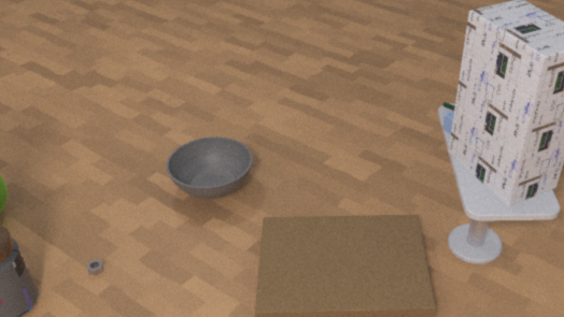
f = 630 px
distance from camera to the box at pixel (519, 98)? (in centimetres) 53.5
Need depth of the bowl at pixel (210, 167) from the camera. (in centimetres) 88.7
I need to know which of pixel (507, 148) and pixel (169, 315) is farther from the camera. pixel (169, 315)
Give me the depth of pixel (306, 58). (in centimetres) 114.4
